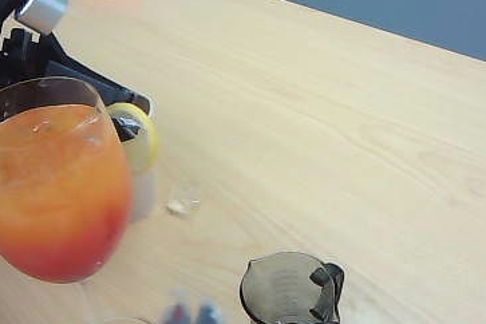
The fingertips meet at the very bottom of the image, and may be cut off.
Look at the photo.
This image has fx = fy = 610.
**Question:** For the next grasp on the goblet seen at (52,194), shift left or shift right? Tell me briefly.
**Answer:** It's left for the goblet seen at (52,194).

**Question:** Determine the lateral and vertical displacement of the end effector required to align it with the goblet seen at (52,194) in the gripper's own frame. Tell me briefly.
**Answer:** Move 8.5 cm left and 11.0 cm down.

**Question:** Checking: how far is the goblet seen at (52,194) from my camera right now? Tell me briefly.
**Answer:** 28.0 cm or so.

